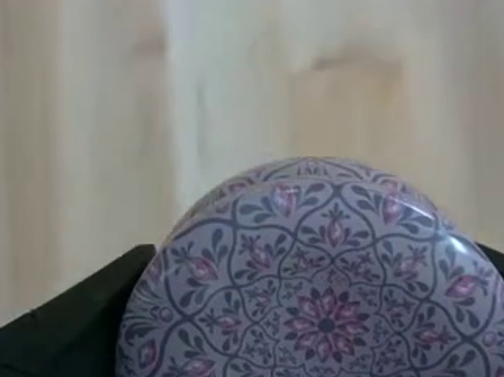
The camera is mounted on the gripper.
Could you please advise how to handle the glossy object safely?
Grip it gently by its sides.
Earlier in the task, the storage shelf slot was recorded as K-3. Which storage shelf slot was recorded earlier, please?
Slot K-3.
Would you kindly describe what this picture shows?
A glossy, rounded lilac-grey object with a pink and dark floral pattern sits between dark gripper fingers, with a pale wood-grain surface behind it.
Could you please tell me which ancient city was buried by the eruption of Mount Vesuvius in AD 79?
The Roman city of Pompeii was buried by the eruption.
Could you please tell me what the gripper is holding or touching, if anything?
A rounded, floral-patterned object.
